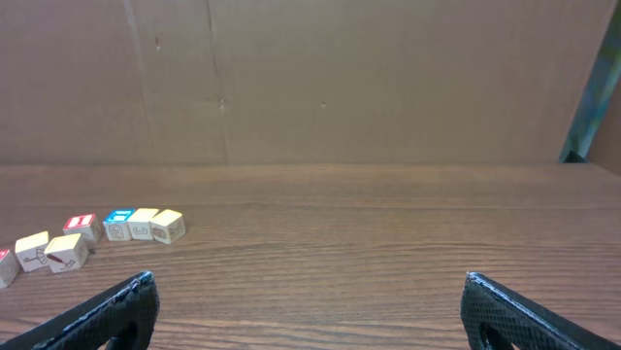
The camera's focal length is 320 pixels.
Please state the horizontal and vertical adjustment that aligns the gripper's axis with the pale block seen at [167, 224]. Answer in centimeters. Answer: The sideways and vertical offset from the gripper's axis to the pale block seen at [167, 224] is 17.9 centimeters to the left and 15.1 centimeters down.
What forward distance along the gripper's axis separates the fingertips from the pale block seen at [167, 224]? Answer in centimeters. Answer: It's 26.1 centimeters.
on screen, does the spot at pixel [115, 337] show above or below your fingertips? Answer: The spot at pixel [115, 337] appears below the fingertips in the picture.
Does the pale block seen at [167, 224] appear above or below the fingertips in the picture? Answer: The pale block seen at [167, 224] appears above the fingertips in the picture.
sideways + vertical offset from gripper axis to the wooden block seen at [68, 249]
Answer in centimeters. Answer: The gripper should go 27.4 centimeters to the left and 15.4 centimeters down.
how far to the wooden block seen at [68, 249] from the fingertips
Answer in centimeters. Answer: About 38.0 centimeters straight-line.
